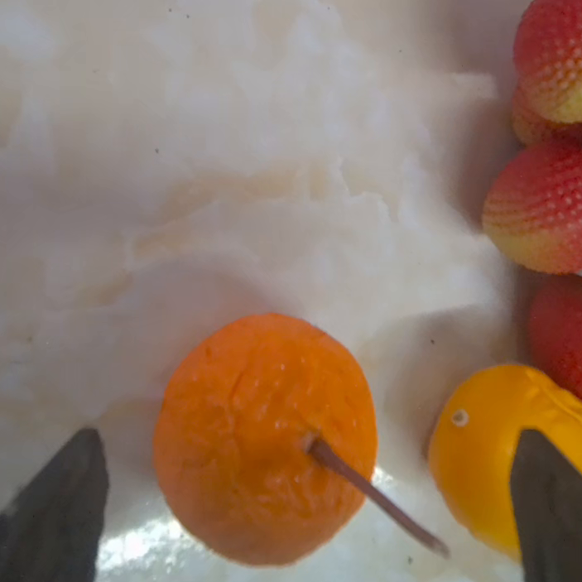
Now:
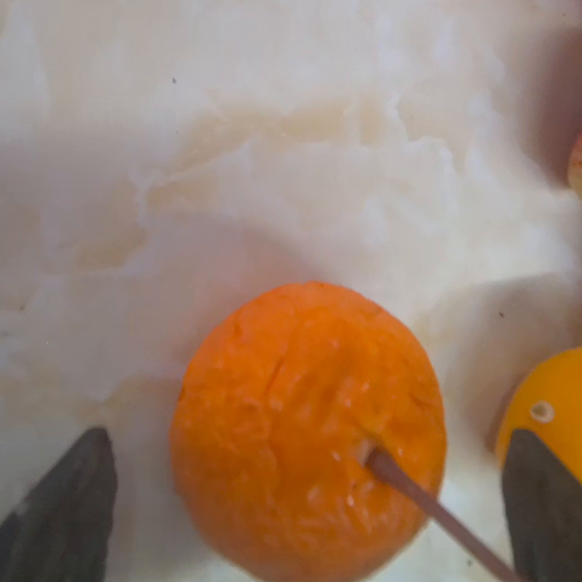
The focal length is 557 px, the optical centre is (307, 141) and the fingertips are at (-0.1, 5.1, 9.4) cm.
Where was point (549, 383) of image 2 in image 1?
[467, 395]
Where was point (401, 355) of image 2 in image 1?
[338, 367]
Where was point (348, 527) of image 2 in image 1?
[296, 502]
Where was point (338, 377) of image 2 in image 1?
[287, 384]
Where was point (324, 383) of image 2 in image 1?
[276, 389]
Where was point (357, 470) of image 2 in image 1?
[302, 456]
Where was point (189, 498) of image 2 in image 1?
[167, 485]
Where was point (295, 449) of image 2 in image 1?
[254, 440]
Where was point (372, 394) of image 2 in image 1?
[314, 397]
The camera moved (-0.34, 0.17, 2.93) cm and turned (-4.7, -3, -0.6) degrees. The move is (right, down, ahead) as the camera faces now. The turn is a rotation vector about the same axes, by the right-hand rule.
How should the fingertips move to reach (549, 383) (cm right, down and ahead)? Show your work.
Same point in image 1: (467, 395)
Lens distortion: small
Without the rotation = (467, 395) rotated by (4.7, 3, 0.6) degrees = (491, 347)
Disparity in x = 491 - 549 = -58 px
Pixels from centre = 491 - 307 = 184 px
Depth = (focal length * move right - pixels from centre * move ahead) / disparity = (557 * (-0.34) - 184 * 2.93) / (-58) = (-189.38 - 539.12) / (-58) = -728.5 / (-58) = 12.6 cm
Right of the camera ~ 5.5 cm
Down from the camera ~ 5.1 cm
From the fingertips = (right, down, depth) - fingertips = (5.5, 5.1, 12.6) - (-0.1, 5.1, 9.4) = (5.6, 0.0, 3.2) cm
Would closing now pinch that exact spot? no
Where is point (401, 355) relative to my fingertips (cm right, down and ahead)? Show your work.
Same point in image 1: (338, 367)
Lens distortion: small, but non-square pixels can throw off triangulation
Depth ~ 9.8 cm
Right of the camera ~ 1.7 cm
Down from the camera ~ 3.5 cm
From the fingertips = (right, down, depth) - fingertips = (1.7, 3.5, 9.8) - (-0.1, 5.1, 9.4) = (1.8, -1.6, 0.4) cm
Would closing now pinch that exact spot? maybe
